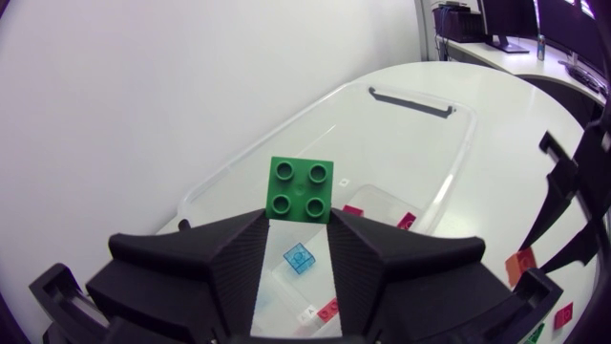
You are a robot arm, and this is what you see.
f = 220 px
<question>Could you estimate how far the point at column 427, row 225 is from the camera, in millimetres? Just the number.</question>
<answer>109</answer>
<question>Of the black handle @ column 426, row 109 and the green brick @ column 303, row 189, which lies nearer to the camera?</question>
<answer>green brick</answer>
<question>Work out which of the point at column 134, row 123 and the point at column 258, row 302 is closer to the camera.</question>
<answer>point at column 258, row 302</answer>
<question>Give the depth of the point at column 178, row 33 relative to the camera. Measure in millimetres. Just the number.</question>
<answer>350</answer>
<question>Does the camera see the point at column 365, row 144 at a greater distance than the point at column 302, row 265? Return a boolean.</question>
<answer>true</answer>
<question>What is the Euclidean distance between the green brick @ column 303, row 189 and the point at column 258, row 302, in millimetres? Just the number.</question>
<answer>253</answer>
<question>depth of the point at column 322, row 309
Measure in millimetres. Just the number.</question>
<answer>209</answer>
